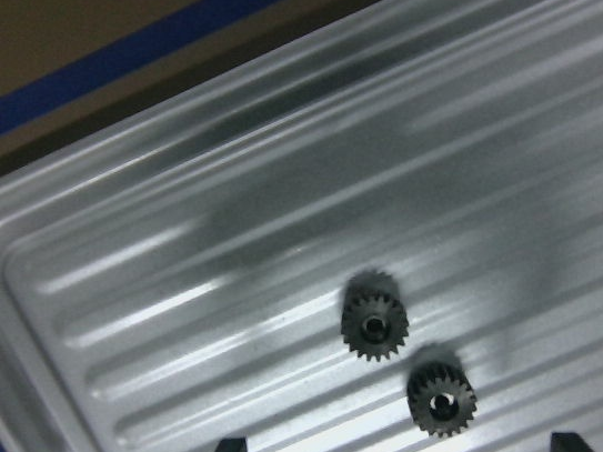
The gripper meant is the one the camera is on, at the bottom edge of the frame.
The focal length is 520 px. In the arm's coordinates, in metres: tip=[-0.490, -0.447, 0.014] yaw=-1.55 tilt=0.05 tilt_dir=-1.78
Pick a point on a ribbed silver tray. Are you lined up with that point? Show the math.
Ribbed silver tray: at (500, 163)
Going straight down, the gripper lands at: (389, 423)
Offset right in the picture: about 0.036 m
Offset up in the picture: about 0.087 m
Picture right, in the arm's axes = (cos(yaw), sin(yaw)) = (cos(-1.55), sin(-1.55)) = (0.021, -1.000)
Picture up, in the arm's axes = (-sin(yaw), cos(yaw)) = (1.000, 0.021)
Move = offset right * picture right + offset up * picture up = 0.036 * (0.021, -1.000) + 0.087 * (1.000, 0.021) = (0.088, -0.034) m
Goal = tip + move = (-0.490, -0.447) + (0.088, -0.034) = (-0.402, -0.481) m
Distance to move = sqrt(0.088^2 + (-0.034)^2) = 0.094 m
Lined up (within 0.02 m)? 0.094 >= 0.02, so no
